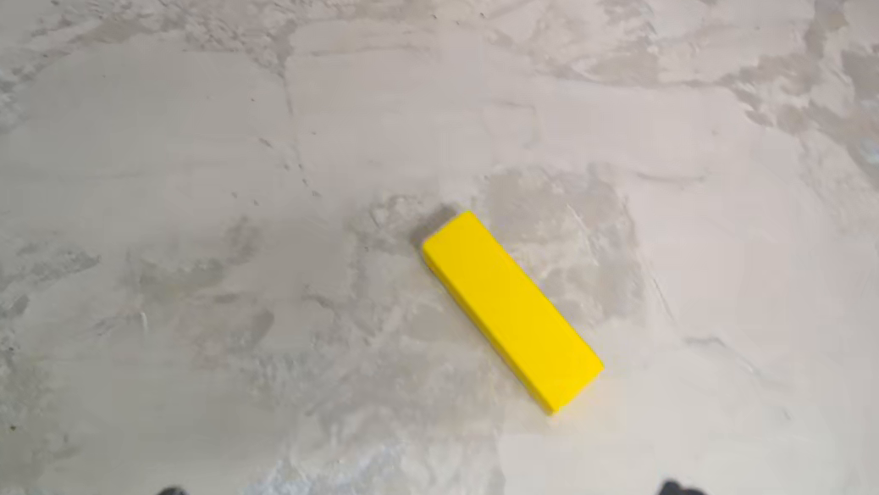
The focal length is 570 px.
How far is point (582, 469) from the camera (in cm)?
23.9
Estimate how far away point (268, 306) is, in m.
0.27
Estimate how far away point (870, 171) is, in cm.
29.7
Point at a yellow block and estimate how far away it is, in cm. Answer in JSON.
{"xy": [517, 317], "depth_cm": 25.4}
